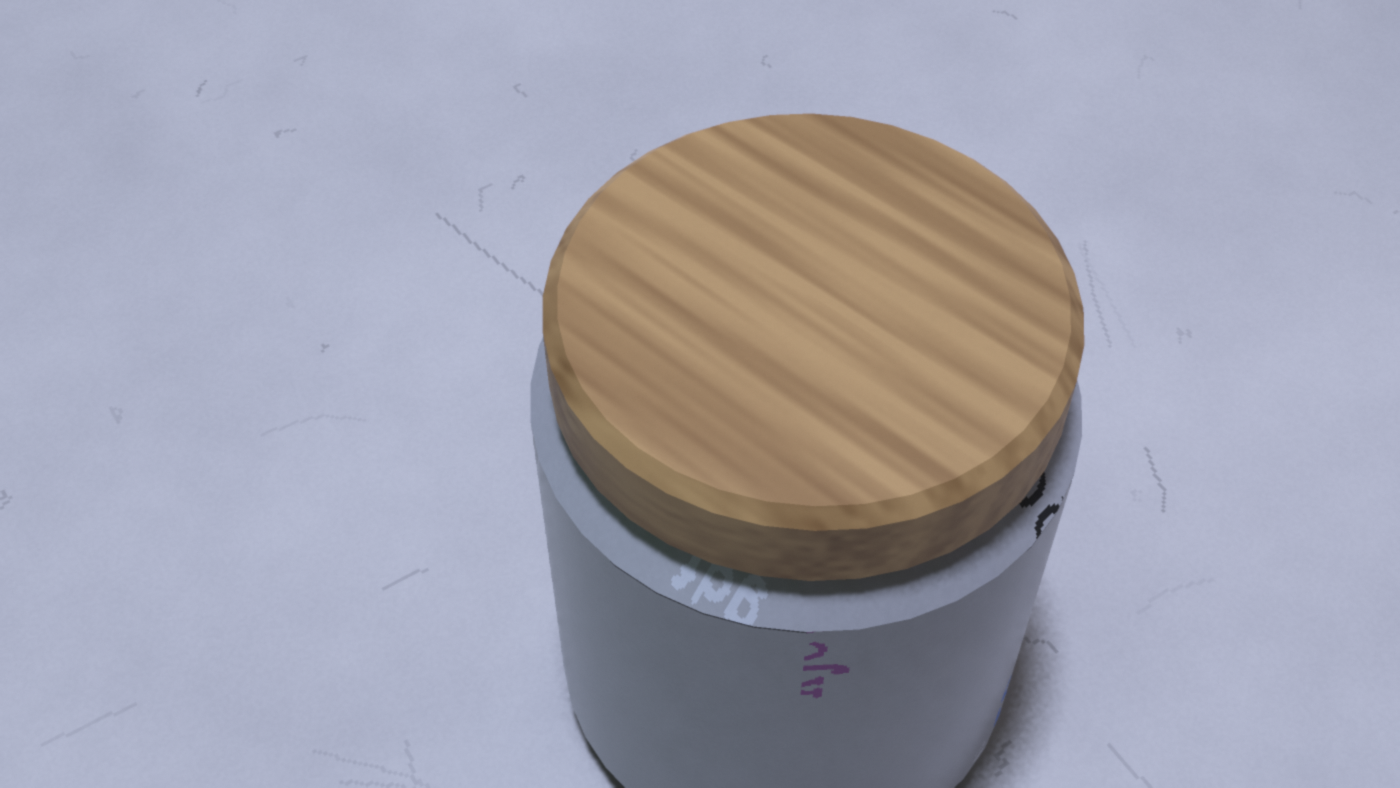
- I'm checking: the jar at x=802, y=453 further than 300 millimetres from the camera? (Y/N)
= N
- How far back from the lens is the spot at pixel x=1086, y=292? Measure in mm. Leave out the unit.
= 335
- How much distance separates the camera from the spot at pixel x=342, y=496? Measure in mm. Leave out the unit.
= 306
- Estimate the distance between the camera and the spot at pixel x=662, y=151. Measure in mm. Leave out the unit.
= 225
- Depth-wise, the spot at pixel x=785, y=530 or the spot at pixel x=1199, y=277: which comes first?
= spot at pixel x=785, y=530
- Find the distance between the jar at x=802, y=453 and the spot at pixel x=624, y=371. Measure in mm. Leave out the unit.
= 24
